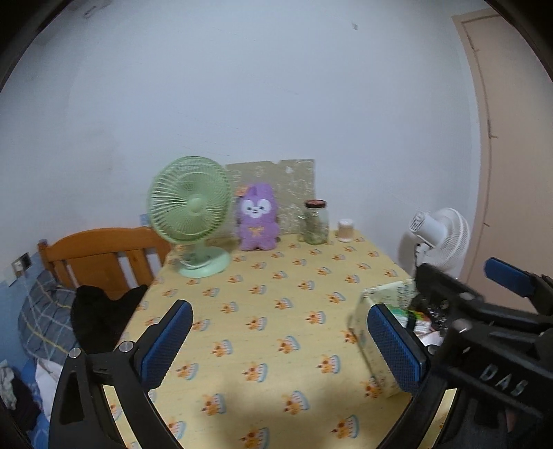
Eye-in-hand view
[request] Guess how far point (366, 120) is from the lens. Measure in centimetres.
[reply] Around 66.7 centimetres.
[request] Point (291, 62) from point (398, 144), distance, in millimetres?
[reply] My estimate is 530 millimetres.
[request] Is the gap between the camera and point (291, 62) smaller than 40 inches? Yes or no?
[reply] Yes.
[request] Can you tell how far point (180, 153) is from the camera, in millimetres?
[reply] That's 637 millimetres.
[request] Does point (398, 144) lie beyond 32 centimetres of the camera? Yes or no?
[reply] Yes.
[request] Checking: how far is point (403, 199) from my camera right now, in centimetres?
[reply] Point (403, 199) sits about 80.8 centimetres away.
